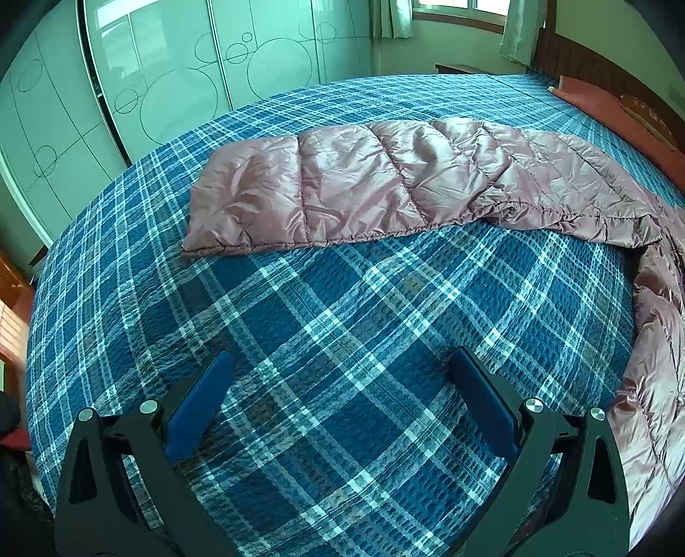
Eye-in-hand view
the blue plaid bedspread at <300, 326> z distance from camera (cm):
14.4
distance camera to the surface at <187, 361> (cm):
13.2
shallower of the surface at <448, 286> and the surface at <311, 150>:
surface at <448, 286>
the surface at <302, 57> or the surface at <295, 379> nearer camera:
surface at <295, 379>
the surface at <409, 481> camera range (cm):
9.4
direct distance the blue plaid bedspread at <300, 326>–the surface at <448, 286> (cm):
9.0
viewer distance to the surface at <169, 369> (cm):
12.9
